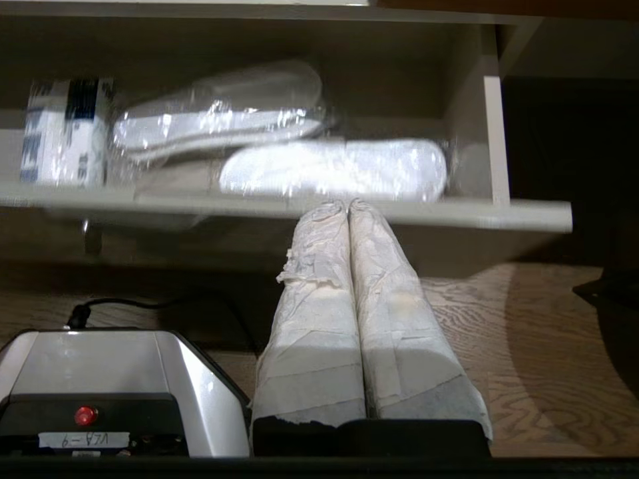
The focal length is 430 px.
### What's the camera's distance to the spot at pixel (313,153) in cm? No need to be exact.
49 centimeters.

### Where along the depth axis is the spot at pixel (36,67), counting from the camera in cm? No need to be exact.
56 centimeters.

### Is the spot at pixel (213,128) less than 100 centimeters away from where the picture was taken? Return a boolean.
True

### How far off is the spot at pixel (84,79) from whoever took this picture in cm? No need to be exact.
53 centimeters.

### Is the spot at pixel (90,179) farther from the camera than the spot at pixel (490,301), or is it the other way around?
The spot at pixel (490,301).

